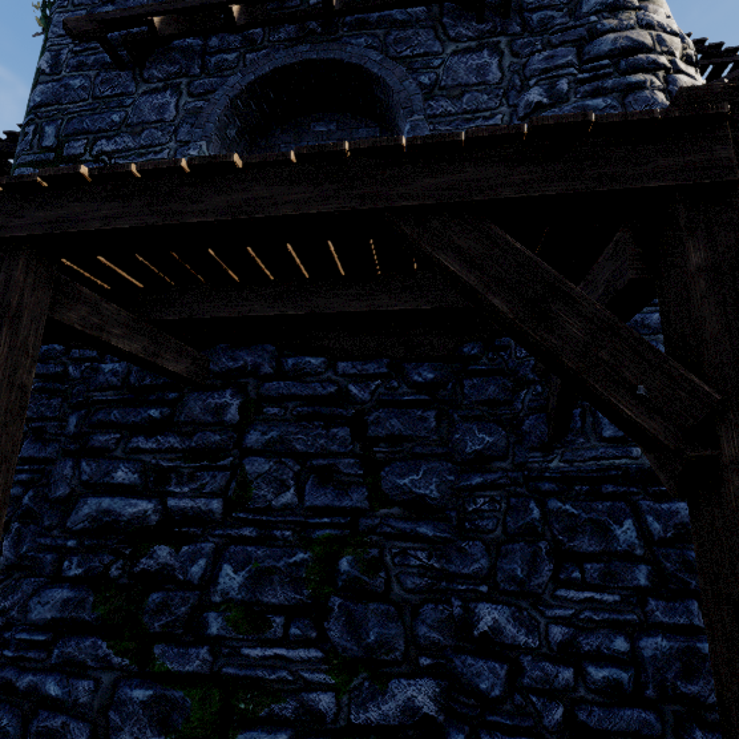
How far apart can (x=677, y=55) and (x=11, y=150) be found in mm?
14340

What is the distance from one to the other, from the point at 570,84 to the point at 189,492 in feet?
21.8

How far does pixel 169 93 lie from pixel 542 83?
543cm

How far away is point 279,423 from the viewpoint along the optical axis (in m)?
4.57

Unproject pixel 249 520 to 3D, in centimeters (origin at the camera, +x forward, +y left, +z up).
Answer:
(422, 121, -153)

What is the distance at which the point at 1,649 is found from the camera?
399cm

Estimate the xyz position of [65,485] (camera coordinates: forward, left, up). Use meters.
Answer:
(4.60, 3.32, -1.29)

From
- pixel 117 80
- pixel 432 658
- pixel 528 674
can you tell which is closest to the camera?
pixel 528 674

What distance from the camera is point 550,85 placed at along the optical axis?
5.54m

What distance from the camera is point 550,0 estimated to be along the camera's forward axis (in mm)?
6091

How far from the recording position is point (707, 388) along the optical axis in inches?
71.5

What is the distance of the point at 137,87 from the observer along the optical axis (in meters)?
6.84

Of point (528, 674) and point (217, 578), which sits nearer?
point (528, 674)

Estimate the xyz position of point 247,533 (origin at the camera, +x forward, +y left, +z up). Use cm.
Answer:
(414, 120, -164)

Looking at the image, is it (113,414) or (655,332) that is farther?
(113,414)

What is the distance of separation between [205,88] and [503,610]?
7898 mm

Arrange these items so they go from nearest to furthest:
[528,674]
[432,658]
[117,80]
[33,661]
1. [528,674]
2. [432,658]
3. [33,661]
4. [117,80]

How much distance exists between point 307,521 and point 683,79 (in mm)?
6803

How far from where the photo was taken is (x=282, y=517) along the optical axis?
4173 millimetres

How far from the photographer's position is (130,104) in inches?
266

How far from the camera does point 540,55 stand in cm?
572

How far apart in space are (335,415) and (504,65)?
5.27 m

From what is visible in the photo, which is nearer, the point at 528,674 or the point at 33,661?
the point at 528,674
